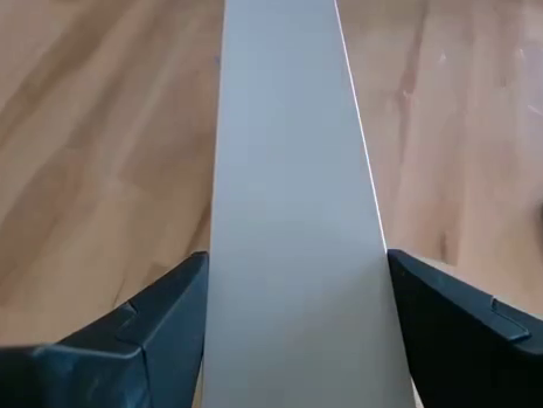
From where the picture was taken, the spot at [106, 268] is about 20.9 centimetres away.
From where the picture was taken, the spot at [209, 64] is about 27.9 centimetres away.
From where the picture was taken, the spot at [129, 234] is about 21.9 centimetres away.
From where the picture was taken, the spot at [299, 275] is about 9.6 centimetres away.
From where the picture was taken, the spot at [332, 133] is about 11.9 centimetres away.
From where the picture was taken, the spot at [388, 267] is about 10.2 centimetres away.
